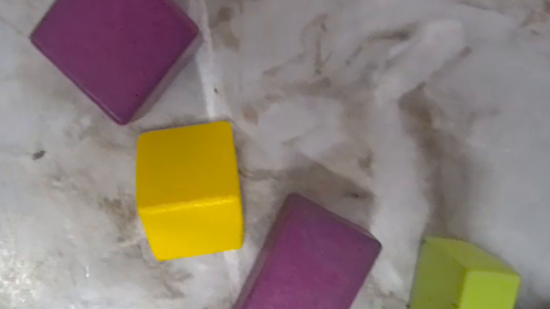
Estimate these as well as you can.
Vertical direction in the photo, the purple wooden bar to the purple wooden cube at pixel (113, 29): up.
Left/right direction to push the purple wooden bar to the small yellow wooden cube at pixel (190, 190): left.
For the purple wooden cube at pixel (113, 29) to be centred across the width of the image, it must move to the right.
The way the small yellow wooden cube at pixel (190, 190) must go, vertically in the frame, to land at the purple wooden bar is down.
